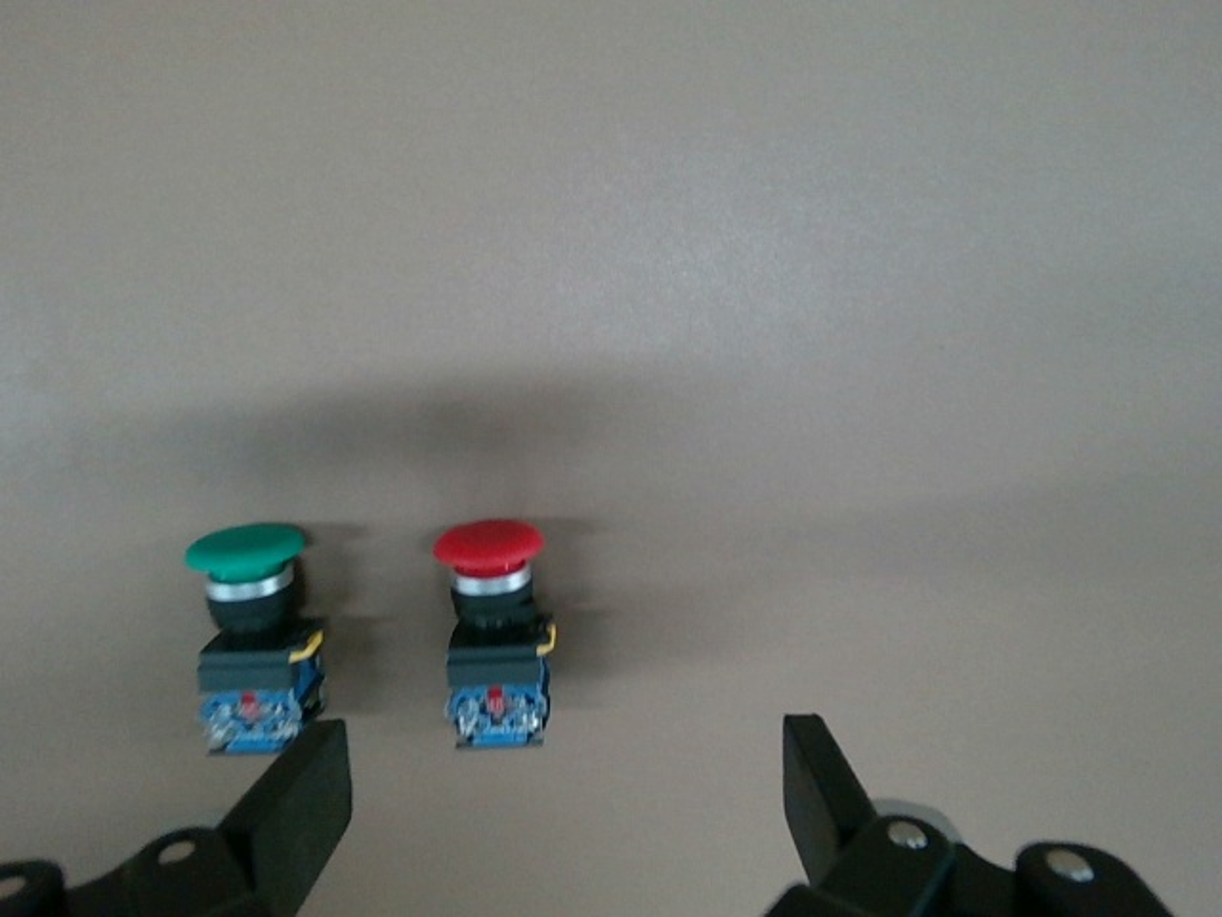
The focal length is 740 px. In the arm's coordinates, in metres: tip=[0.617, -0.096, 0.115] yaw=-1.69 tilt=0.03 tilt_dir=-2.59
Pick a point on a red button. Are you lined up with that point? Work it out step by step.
Red button: at (485, 549)
Going straight down, the gripper lands at: (579, 571)
Gap right in the picture ≈ -0.031 m
Gap up in the picture ≈ 0.016 m
Picture right, in the arm's axes = (cos(yaw), sin(yaw)) = (cos(-1.69), sin(-1.69)) = (-0.119, -0.993)
Picture up, in the arm's axes = (-sin(yaw), cos(yaw)) = (0.993, -0.119)
Move = gap right × picture right + gap up × picture up = -0.031 × (-0.119, -0.993) + 0.016 × (0.993, -0.119) = (0.020, 0.029) m
New position = tip + move = (0.617, -0.096) + (0.020, 0.029) = (0.637, -0.067) m
Distance to move = √(0.020² + 0.029²) = 0.035 m
Lined up (within 0.02 m)? 0.035 ≥ 0.02, so no
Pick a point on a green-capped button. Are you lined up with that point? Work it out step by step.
Green-capped button: at (249, 553)
Going straight down, the gripper lands at: (579, 571)
Gap right in the picture ≈ -0.114 m
Gap up in the picture ≈ 0.017 m
Picture right, in the arm's axes = (cos(yaw), sin(yaw)) = (cos(-1.69), sin(-1.69)) = (-0.119, -0.993)
Picture up, in the arm's axes = (-sin(yaw), cos(yaw)) = (0.993, -0.119)
Move = gap right × picture right + gap up × picture up = -0.114 × (-0.119, -0.993) + 0.017 × (0.993, -0.119) = (0.030, 0.111) m
New position = tip + move = (0.617, -0.096) + (0.030, 0.111) = (0.647, 0.015) m
Distance to move = √(0.030² + 0.111²) = 0.115 m
Lined up (within 0.02 m)? 0.115 ≥ 0.02, so no
